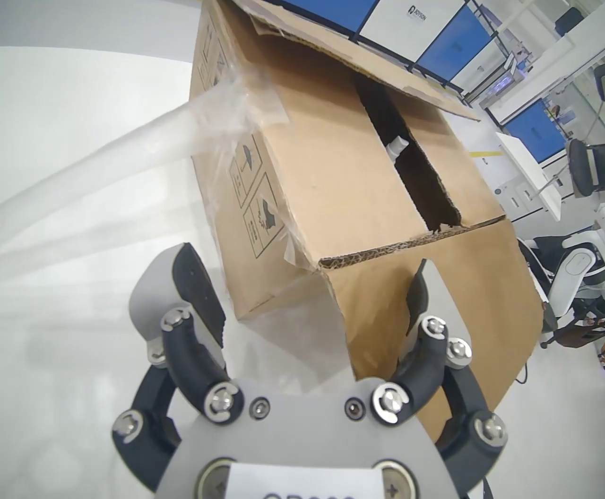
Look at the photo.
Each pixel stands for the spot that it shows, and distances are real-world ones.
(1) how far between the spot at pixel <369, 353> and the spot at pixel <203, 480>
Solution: 3.1 inches or so.
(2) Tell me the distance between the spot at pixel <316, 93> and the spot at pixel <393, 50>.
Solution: About 154.8 inches.
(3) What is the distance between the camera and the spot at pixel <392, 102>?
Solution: Its depth is about 8.7 inches.
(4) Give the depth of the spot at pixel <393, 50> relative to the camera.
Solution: It's about 113.8 inches away.
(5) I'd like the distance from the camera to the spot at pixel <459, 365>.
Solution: That's 2.9 inches.
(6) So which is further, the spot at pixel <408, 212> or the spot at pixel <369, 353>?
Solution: I'd go with the spot at pixel <408, 212>.
